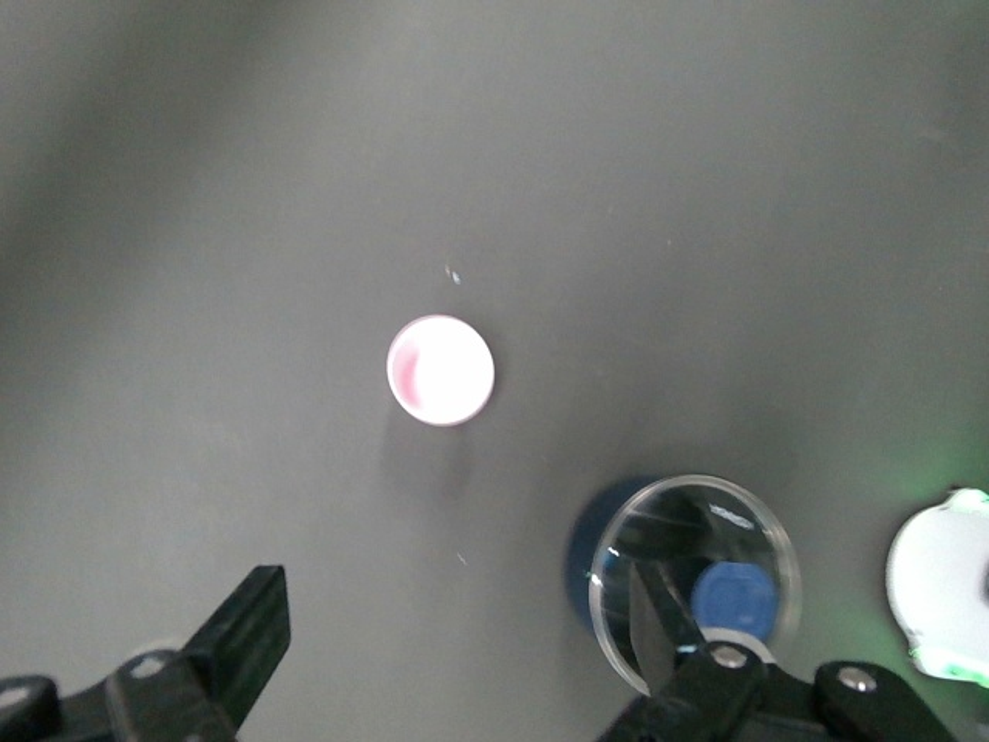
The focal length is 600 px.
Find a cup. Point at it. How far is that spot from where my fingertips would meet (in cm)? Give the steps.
Where the fingertips would meet: at (462, 603), depth: about 16.4 cm
Cup: at (441, 368), depth: about 44.2 cm
Forward = object depth - fingertip depth = 44.2 - 16.4 = 27.8 cm
Right of the fingertips: about -3.3 cm
Down from the fingertips: about -6.9 cm
Distance = sqrt(forward^2 + right^2 + down^2) = sqrt(27.8^2 + (-3.3)^2 + (-6.9)^2) = 28.8 cm
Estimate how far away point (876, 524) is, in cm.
59.0
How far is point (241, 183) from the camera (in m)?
0.497
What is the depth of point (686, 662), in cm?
11.0
